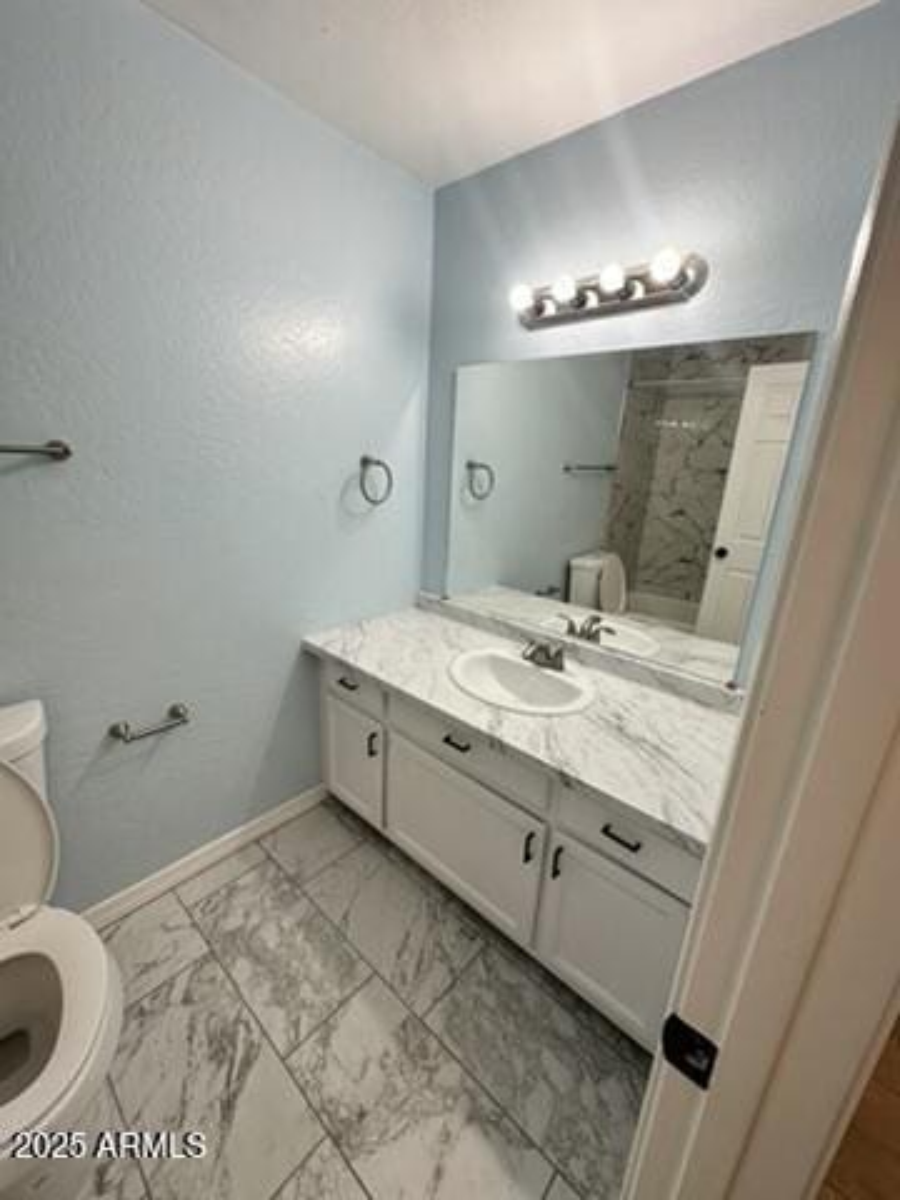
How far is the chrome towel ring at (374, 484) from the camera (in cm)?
188.1
